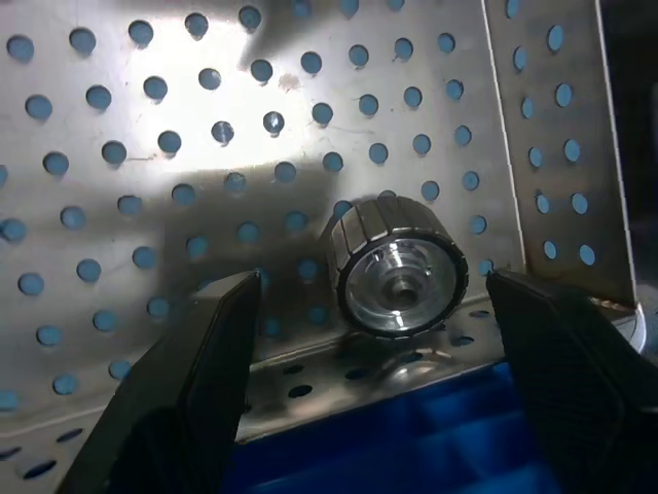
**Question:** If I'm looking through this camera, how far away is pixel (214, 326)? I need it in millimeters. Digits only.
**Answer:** 73

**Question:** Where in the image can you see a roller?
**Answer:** (394, 269)

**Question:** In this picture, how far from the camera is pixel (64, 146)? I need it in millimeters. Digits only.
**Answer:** 120

